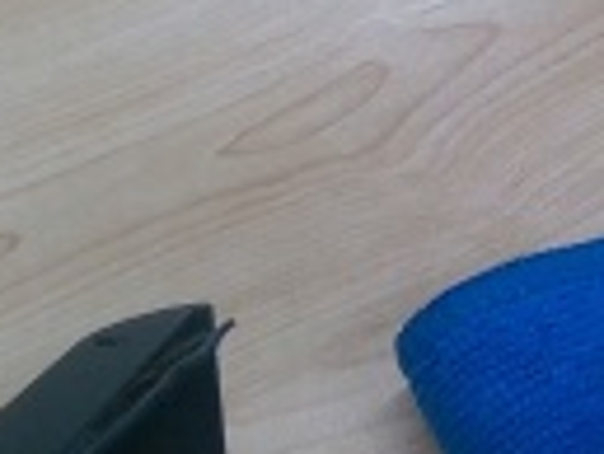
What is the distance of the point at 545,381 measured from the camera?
0.141 m

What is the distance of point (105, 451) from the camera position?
0.077 m

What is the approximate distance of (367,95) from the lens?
0.199 m

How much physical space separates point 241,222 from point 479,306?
54 mm

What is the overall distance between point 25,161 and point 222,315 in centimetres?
4.9

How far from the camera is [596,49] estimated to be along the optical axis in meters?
0.202

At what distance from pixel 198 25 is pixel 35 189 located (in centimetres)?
4.7

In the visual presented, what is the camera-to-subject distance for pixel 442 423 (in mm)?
144

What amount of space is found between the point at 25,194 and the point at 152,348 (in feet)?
0.347

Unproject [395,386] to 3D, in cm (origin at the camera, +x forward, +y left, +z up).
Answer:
(16.3, -1.5, -2.6)

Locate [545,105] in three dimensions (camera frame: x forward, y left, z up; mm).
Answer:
(194, -47, 24)

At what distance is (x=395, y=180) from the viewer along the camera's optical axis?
0.612 feet

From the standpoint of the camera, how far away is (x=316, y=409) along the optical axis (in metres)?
0.162

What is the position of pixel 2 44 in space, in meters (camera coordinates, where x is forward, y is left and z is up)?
(0.213, 0.055, 0.034)

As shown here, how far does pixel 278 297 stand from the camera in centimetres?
17.4

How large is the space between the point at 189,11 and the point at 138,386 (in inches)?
5.54

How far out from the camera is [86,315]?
0.575ft
